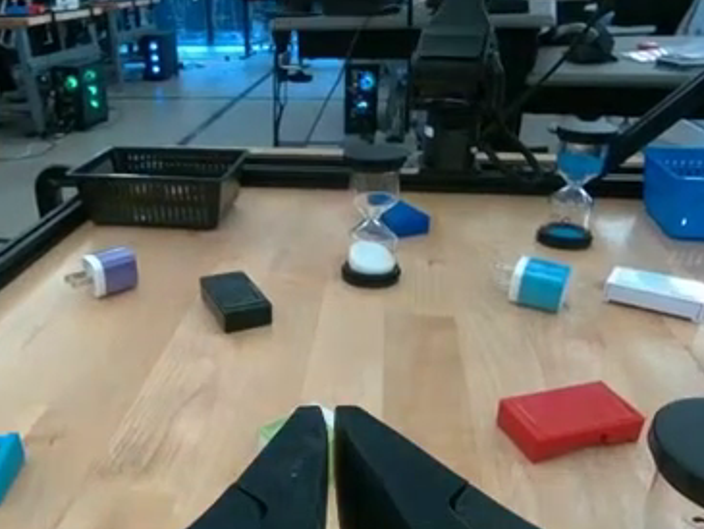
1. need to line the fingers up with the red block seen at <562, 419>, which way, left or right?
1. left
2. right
2
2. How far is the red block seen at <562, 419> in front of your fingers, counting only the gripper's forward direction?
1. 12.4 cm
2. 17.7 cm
2
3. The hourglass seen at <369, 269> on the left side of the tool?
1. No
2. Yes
1
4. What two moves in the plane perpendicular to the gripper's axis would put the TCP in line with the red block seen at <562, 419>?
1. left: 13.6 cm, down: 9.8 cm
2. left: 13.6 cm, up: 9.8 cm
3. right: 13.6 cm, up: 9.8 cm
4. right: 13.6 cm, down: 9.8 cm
4
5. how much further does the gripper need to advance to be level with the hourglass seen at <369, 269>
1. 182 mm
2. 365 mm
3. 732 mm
2
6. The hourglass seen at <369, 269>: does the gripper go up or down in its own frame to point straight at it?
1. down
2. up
1
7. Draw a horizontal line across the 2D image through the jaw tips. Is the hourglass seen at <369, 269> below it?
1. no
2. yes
1
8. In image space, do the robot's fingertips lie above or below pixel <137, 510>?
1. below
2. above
2
